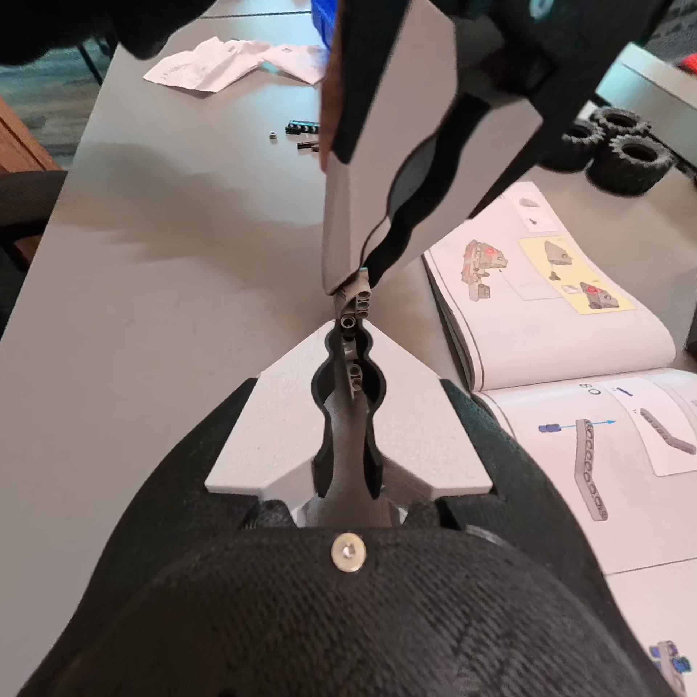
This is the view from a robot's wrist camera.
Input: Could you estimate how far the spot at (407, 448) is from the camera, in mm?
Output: Approx. 72 mm
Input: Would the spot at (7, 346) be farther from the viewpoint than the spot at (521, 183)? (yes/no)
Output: No
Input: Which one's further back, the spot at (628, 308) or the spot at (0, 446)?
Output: The spot at (628, 308)
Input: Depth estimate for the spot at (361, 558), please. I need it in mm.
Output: Approx. 50 mm
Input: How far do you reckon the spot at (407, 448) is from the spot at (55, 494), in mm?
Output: Approx. 184 mm
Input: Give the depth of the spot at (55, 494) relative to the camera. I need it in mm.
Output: Approx. 147 mm
